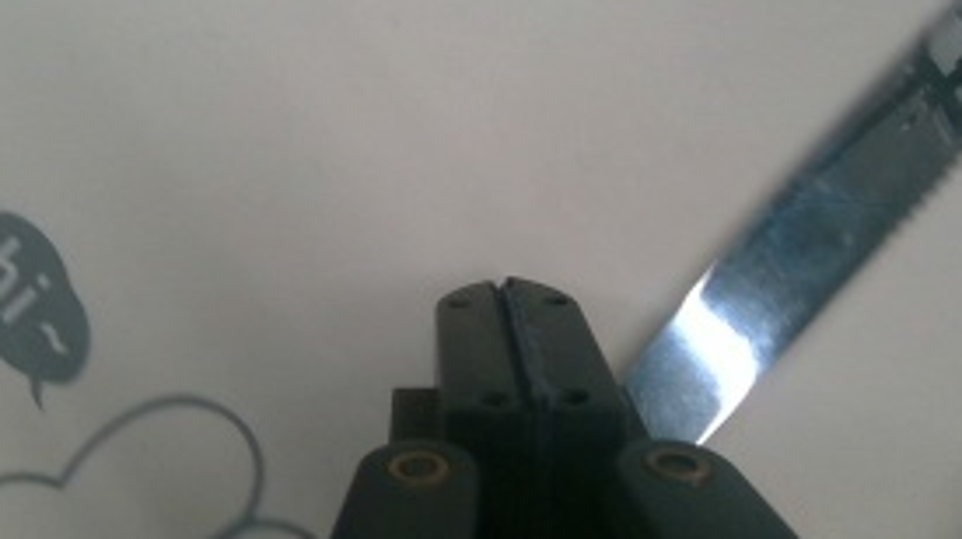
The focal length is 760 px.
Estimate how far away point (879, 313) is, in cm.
10.8
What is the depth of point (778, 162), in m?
0.112
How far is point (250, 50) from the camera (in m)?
0.127
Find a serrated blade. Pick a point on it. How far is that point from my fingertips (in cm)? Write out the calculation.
Where the fingertips would meet: pixel (489, 344), depth ≈ 11.2 cm
Serrated blade: pixel (844, 204), depth ≈ 11.0 cm
Forward = object depth − fingertip depth = 11.0 − 11.2 = -0.2 cm
Right of the fingertips ≈ 5.2 cm
Down from the fingertips ≈ -2.0 cm
Total distance = √(forward² + right² + down²) = √((-0.2)² + 5.2² + (-2.0)²) = 5.6 cm
